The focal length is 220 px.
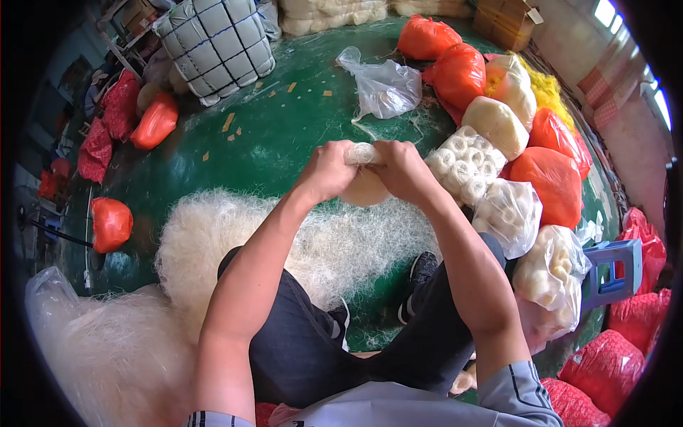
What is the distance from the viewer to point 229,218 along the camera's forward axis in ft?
2.305

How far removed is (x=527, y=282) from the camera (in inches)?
23.87

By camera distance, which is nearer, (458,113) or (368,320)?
(368,320)

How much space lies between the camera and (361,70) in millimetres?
1042

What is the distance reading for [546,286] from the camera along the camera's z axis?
530 mm

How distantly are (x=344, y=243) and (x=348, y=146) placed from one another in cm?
54.6

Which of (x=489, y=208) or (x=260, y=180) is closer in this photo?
(x=489, y=208)

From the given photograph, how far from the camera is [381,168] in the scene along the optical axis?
0.331 metres

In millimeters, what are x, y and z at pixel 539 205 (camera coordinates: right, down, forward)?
(759, -36, 613)

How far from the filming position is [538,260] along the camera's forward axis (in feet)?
1.921

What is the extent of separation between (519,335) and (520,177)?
2.763 ft

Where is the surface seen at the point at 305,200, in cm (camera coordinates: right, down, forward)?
(-5.6, -1.9, 28.9)

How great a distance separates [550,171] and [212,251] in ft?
4.568

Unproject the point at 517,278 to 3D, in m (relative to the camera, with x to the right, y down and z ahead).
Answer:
(0.725, 0.271, 0.692)

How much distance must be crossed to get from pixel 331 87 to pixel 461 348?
4.216 feet

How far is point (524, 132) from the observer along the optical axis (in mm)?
722

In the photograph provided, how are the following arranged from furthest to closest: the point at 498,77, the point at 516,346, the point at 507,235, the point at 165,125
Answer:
the point at 165,125, the point at 498,77, the point at 507,235, the point at 516,346

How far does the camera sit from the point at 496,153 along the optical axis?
0.748 m

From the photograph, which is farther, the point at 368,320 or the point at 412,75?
the point at 412,75

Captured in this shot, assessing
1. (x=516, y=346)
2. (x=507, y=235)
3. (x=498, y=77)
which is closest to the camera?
(x=516, y=346)

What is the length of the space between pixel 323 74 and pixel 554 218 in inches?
58.56

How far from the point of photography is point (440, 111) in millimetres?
1015

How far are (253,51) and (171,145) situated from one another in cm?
82.7
